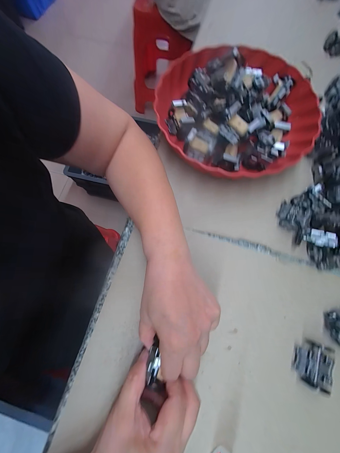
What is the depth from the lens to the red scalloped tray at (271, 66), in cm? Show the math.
Edge pixels: (153, 109), (320, 110)
Actual span parallel to the image plane ≈ 27.1 cm
Span in pixels = √((320 - 153)² + (110 - 109)²) = 167 px
Focal length ≈ 180 px
Distance = focal length · actual span / span in pixels = 180 · 27.1 / 167 = 29.2 cm
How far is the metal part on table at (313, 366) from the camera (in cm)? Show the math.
Edge pixels: (313, 340), (314, 389)
Actual span parallel to the image plane ≈ 5.8 cm
Span in pixels = √((314 - 313)² + (389 - 340)²) = 49 px
Distance = focal length · actual span / span in pixels = 180 · 5.8 / 49 = 21.3 cm
